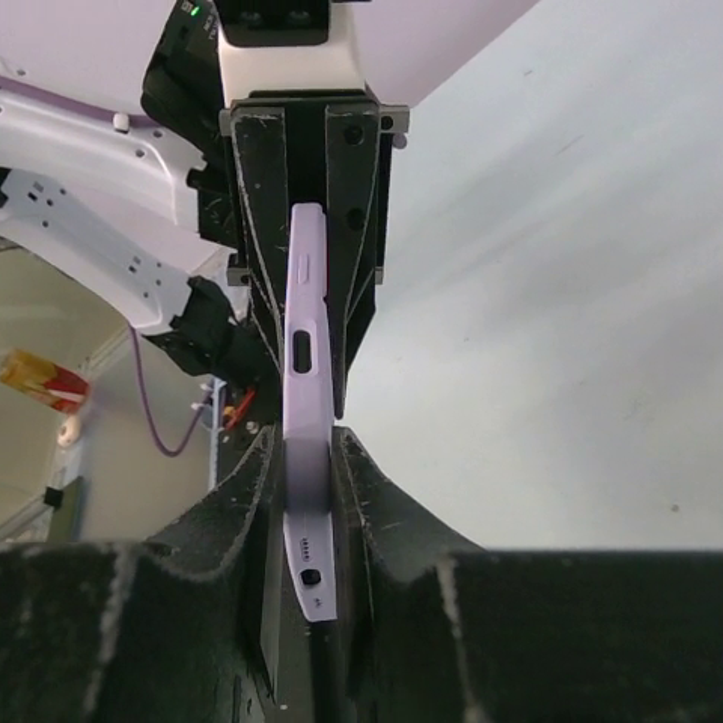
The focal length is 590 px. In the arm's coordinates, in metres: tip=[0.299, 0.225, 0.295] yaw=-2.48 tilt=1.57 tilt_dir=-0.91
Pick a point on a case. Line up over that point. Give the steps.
Case: at (306, 302)
Going straight down, the gripper lands at: (651, 645)
Gap right in the image ≈ -0.010 m
Gap up in the image ≈ 0.060 m
Image right, in the arm's axes = (cos(yaw), sin(yaw)) = (cos(-2.48), sin(-2.48)) = (-0.789, -0.614)
Image up, in the arm's axes = (-sin(yaw), cos(yaw)) = (0.614, -0.789)
Move = gap right * image right + gap up * image up = -0.010 * (-0.789, -0.614) + 0.060 * (0.614, -0.789) = (0.045, -0.041) m
Target = tip + move = (0.299, 0.225) + (0.045, -0.041) = (0.344, 0.184) m
Distance to move = sqrt(0.045^2 + (-0.041)^2) = 0.061 m
Lined up already (within 0.02 m)? 0.061 >= 0.02, so no
